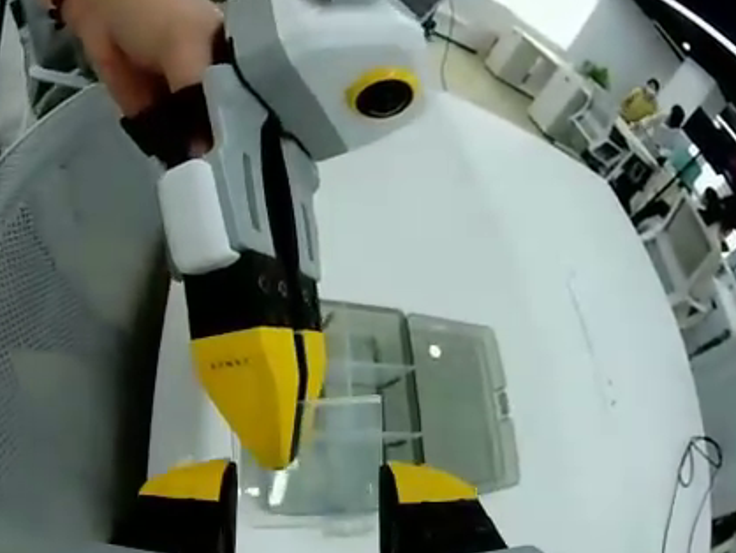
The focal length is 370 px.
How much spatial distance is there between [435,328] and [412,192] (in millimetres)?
229

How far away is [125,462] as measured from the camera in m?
0.201

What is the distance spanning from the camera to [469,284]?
1.483ft

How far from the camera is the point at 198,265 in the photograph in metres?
0.096

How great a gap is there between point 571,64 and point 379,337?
521.4cm

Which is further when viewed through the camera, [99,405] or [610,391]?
[610,391]

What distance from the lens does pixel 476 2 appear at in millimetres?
3762

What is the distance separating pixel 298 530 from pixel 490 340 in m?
0.258

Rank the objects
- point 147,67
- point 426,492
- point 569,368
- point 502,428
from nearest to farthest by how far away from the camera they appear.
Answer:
point 426,492 → point 147,67 → point 502,428 → point 569,368

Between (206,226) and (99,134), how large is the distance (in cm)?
20.8

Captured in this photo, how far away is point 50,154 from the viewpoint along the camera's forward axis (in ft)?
0.534

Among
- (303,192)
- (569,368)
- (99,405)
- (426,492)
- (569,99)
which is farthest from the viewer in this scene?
(569,99)

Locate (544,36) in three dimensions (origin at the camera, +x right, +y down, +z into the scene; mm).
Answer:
(2601, -3328, 3986)

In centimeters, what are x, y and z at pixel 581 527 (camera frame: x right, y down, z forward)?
(28.3, 29.7, 32.8)

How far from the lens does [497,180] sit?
0.649 metres

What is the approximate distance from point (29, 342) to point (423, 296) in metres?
0.363

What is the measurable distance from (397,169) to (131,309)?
15.61 inches

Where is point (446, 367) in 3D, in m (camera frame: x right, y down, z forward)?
(0.074, 0.082, 0.334)

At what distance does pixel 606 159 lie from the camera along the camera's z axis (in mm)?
3004

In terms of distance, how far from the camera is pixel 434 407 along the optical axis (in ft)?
1.003

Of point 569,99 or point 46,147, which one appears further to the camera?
point 569,99

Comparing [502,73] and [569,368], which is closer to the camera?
[569,368]

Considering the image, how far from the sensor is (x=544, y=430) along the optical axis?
38.1cm
